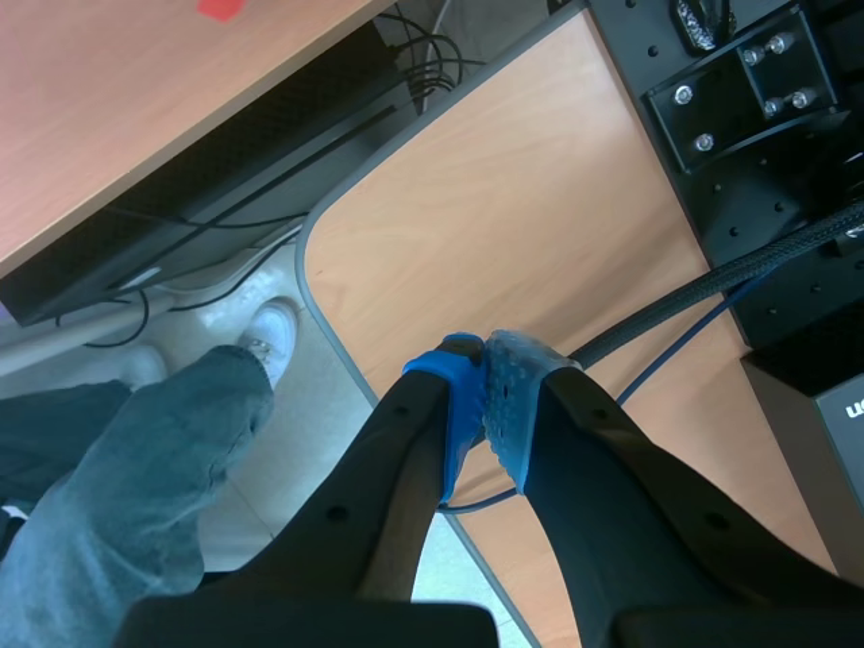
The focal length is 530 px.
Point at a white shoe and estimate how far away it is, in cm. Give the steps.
Location: (267, 338)
Edges: (259, 359), (292, 307)
Size in the image = sqrt((292 - 259)**2 + (359 - 307)**2) = 62 px
Real size ~ 12.7 cm
Distance from the camera = focal length * real size / size in the image = 530 * 12.7 / 62 = 108.6 cm
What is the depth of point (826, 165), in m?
0.328
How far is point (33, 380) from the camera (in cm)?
109.2
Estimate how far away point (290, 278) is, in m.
1.114
